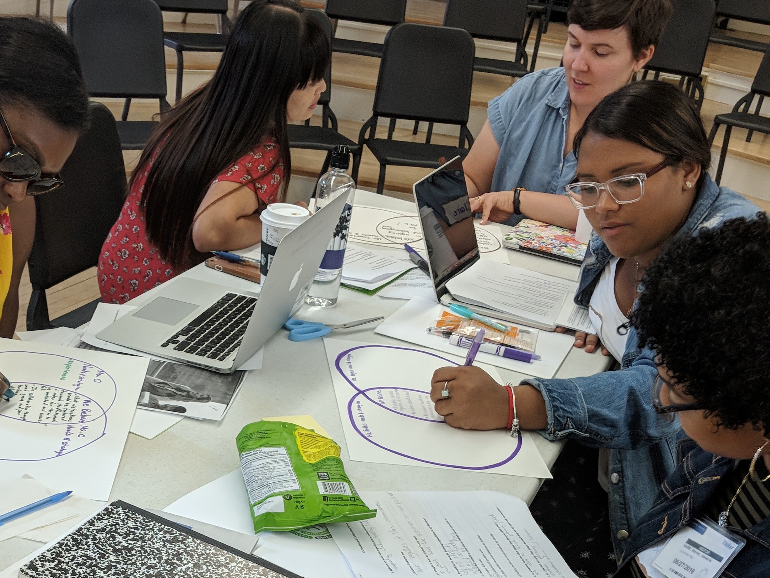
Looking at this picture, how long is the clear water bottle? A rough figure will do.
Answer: 0.2 m.
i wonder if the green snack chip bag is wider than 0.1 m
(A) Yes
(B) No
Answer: (A) Yes
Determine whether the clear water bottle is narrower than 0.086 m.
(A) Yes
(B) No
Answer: (A) Yes
